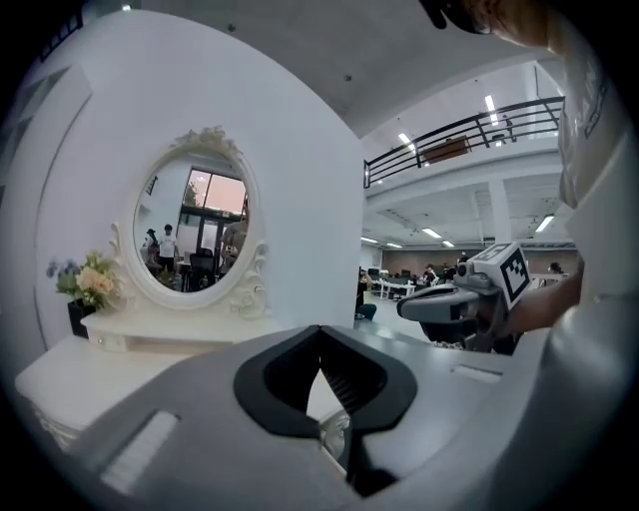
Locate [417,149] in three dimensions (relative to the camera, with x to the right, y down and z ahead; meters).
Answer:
(1.992, -2.091, 2.388)

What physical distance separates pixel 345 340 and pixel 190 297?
0.64 m

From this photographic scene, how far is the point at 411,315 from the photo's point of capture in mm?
169

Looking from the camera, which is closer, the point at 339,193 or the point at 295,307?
the point at 295,307

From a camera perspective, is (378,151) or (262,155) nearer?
(262,155)

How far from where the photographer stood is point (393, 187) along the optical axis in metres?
2.60

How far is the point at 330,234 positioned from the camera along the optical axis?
2.874 feet

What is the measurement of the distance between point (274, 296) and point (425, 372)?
28.23 inches

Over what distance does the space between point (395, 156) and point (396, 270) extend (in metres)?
4.00

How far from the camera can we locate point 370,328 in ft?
8.12

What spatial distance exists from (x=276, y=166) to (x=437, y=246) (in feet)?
21.84

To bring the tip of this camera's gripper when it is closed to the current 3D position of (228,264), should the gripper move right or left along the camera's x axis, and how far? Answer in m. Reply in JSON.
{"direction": "left", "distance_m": 0.387}

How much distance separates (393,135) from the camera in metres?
3.56

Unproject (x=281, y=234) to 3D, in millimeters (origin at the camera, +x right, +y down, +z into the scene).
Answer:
(-186, -86, 707)

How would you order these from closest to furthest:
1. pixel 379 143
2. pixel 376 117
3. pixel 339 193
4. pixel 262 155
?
pixel 262 155, pixel 339 193, pixel 376 117, pixel 379 143

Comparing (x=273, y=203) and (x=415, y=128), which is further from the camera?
(x=415, y=128)

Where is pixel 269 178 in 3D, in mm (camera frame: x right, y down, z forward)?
(-243, -354, 660)

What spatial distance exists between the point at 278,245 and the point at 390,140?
516.4 cm

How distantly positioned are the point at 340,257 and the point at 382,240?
4.63m

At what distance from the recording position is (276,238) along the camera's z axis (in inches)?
27.28

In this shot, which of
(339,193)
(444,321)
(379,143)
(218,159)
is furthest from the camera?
(379,143)

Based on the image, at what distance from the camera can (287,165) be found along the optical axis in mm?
706

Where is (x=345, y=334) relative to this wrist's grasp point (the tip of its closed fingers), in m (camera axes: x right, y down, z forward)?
(0.010, 0.003, -0.017)

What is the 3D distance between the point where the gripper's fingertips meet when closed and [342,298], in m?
0.87

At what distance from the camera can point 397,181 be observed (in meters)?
2.51

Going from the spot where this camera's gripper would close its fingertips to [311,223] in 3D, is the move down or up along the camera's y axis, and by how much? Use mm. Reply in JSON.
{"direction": "up", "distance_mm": 209}

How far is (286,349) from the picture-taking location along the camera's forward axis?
0.07m
